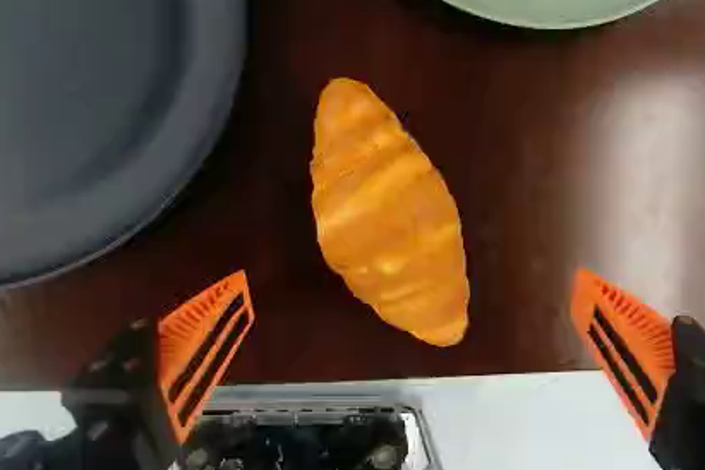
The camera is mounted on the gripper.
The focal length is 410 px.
Looking at the golden-brown croissant, how wide is it, in inches? -> I'd estimate 2.6 inches.
I'd like to know the distance between the black round plate and the golden-brown croissant. I need it in inches. -> About 7.7 inches apart.
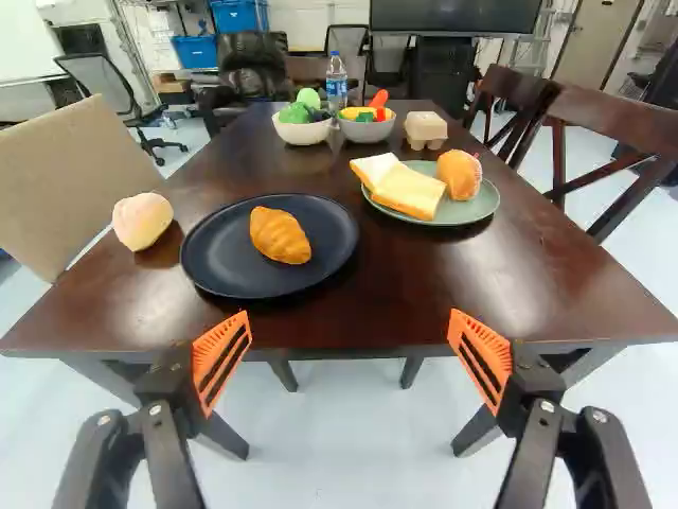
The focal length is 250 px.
Looking at the orange bun, how wide is it, in inches? -> I'd estimate 3.5 inches.
I'd like to know the distance between the orange bun and the dark plate @ [211, 257]. I need it in inches. -> About 17.1 inches apart.
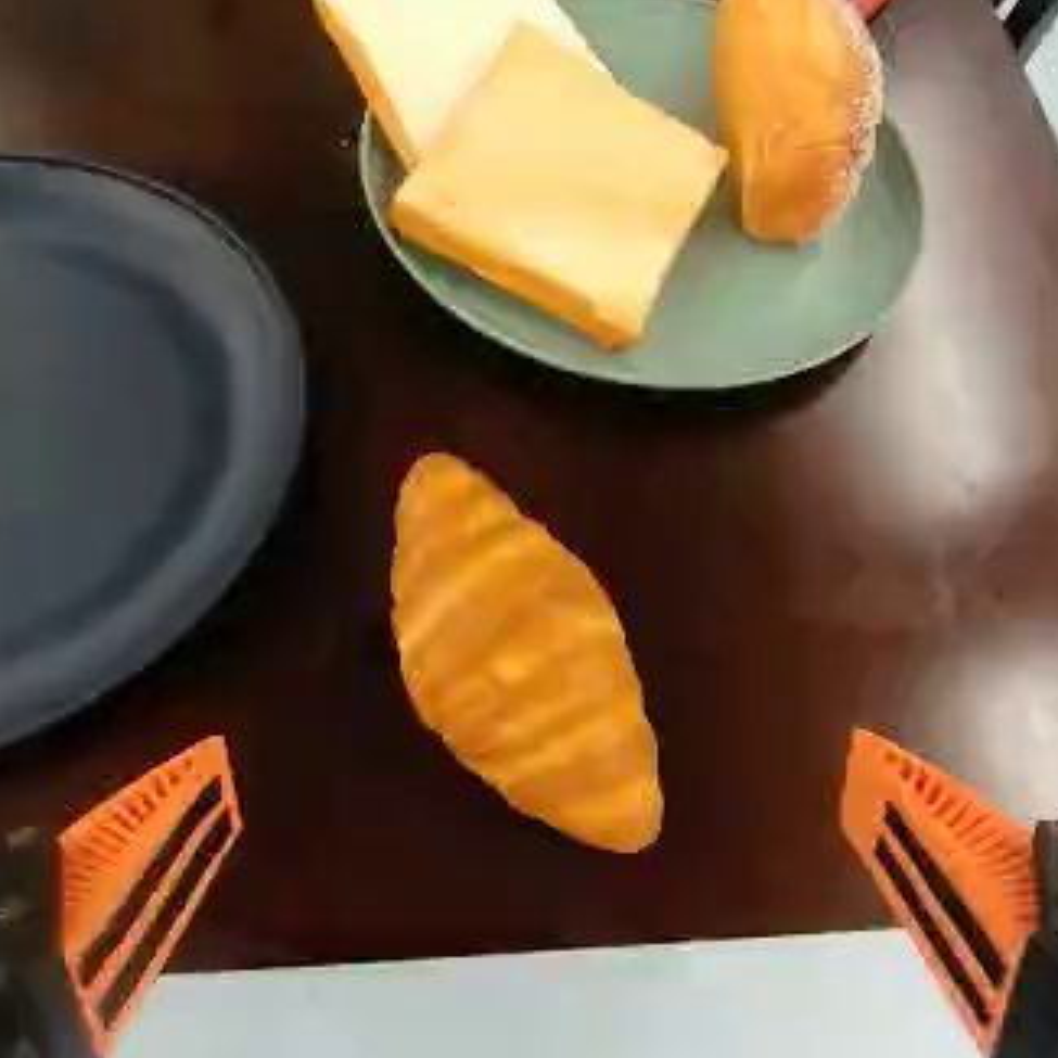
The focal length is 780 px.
Looking at the croissant, how wide is it, in inches? -> I'd estimate 2.6 inches.
